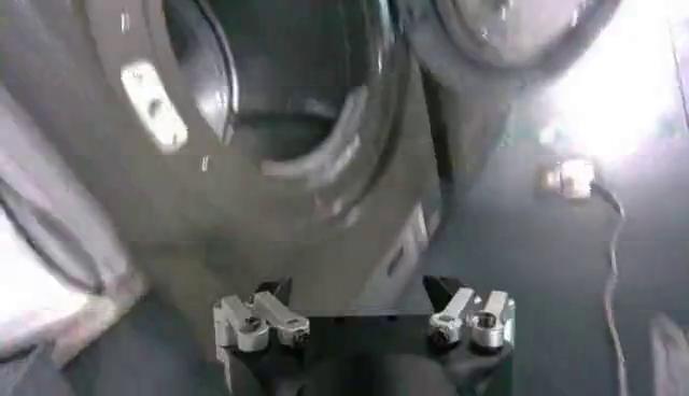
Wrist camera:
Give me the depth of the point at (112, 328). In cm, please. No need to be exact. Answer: That's 90 centimeters.
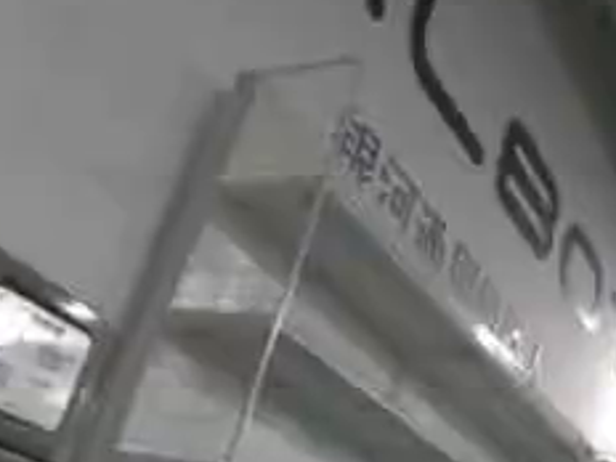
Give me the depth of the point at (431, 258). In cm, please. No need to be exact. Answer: That's 306 centimeters.
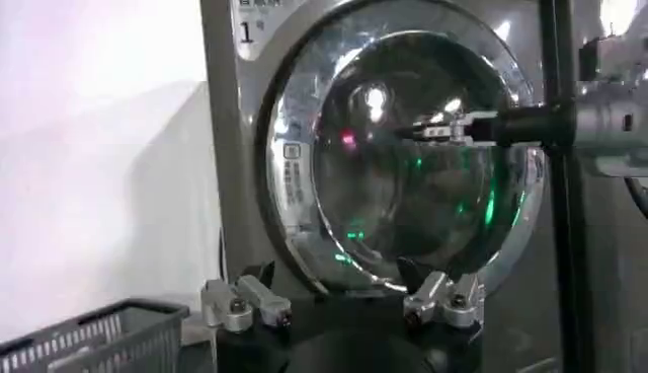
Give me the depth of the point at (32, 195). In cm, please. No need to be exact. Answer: That's 119 centimeters.
